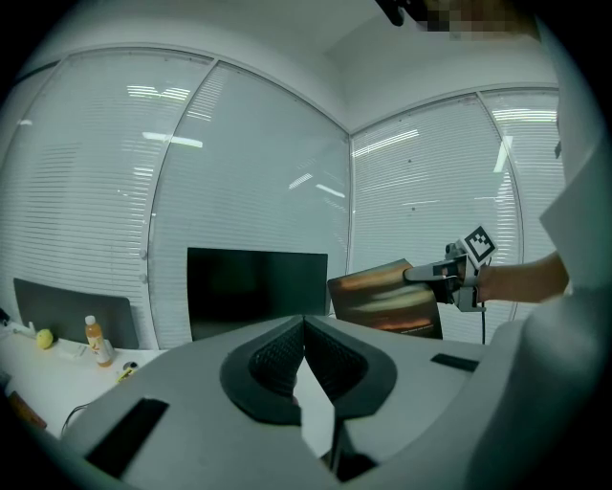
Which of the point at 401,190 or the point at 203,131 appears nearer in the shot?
the point at 203,131

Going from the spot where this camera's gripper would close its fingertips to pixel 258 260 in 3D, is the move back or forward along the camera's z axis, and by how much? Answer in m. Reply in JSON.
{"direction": "forward", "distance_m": 0.423}

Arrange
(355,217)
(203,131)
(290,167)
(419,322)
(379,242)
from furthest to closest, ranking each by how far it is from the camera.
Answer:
1. (355,217)
2. (379,242)
3. (290,167)
4. (203,131)
5. (419,322)

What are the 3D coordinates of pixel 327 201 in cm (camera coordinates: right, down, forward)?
(16.3, -32.0, 103.0)

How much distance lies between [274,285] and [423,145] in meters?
1.323

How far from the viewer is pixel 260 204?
70.8 cm

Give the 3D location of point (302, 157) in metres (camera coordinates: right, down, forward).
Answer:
(-0.018, -0.588, 0.883)

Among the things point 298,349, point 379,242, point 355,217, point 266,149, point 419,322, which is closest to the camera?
point 298,349

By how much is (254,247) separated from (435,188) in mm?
1155

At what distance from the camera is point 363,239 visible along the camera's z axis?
1114 mm

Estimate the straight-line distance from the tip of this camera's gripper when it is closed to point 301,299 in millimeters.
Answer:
563

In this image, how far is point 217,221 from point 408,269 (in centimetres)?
69.9

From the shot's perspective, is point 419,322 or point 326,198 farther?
point 326,198

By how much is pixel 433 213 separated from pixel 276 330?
107.4 centimetres

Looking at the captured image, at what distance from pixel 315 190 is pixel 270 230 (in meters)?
0.438

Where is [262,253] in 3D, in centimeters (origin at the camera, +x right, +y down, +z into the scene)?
(-16.6, 3.2, 54.4)

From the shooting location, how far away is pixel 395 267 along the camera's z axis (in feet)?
0.912

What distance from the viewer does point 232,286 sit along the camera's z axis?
47.1 cm

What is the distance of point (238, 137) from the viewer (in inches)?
24.17

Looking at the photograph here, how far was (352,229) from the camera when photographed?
3.920 feet

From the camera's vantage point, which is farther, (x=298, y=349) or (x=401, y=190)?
(x=401, y=190)

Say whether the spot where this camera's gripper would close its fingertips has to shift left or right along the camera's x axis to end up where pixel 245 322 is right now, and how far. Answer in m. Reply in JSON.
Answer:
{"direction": "left", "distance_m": 0.235}

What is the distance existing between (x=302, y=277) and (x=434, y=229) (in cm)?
85.3

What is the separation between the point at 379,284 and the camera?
28.0cm

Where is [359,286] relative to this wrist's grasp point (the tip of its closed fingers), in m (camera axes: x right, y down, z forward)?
(0.110, 0.039, 0.190)

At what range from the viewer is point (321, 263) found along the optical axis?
716 mm

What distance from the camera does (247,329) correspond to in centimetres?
8.1
